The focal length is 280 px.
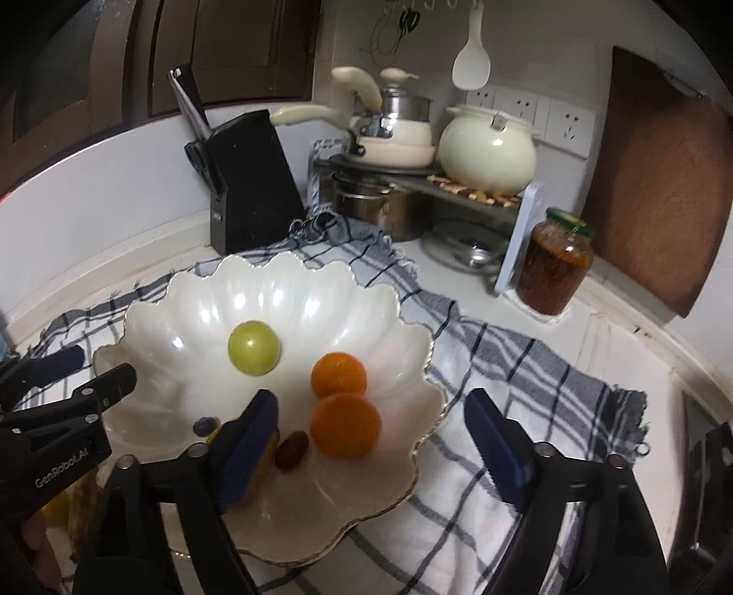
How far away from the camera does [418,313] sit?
32.7 cm

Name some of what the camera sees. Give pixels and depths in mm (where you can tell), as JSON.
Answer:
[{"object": "wooden board", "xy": [660, 182]}, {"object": "black knife block", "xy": [249, 182], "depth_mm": 360}, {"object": "green round fruit", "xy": [253, 347], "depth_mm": 221}, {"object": "dark date", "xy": [292, 450], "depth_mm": 173}, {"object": "white scalloped bowl", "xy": [293, 293], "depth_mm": 290}, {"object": "blueberry", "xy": [205, 427], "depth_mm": 180}]

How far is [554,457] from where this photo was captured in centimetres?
6.1

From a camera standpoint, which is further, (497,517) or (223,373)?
(223,373)

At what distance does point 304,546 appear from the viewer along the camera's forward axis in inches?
3.90

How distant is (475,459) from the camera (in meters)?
0.199

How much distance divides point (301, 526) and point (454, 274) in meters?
0.400

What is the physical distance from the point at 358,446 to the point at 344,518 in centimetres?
5.6

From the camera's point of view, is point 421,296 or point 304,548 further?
point 421,296

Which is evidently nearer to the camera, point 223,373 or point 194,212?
point 223,373

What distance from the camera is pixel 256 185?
371mm

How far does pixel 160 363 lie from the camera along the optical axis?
0.215 m

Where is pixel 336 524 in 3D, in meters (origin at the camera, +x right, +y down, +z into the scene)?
(-0.018, 0.109, 0.116)

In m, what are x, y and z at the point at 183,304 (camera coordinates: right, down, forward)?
(-0.193, -0.010, 0.247)

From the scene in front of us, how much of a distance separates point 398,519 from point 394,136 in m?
0.489

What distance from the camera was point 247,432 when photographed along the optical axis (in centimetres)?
7.9

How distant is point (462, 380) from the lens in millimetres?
262

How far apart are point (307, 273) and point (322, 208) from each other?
28.8cm
